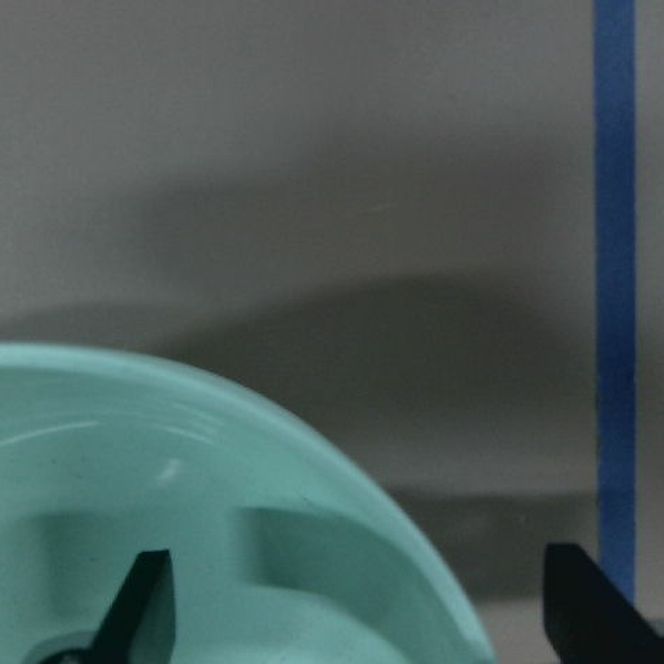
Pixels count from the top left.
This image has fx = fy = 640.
the green bowl @ (22, 469) up/down offset (gripper frame): Up 25 millimeters.
the green bowl @ (22, 469) left/right of gripper: Left.
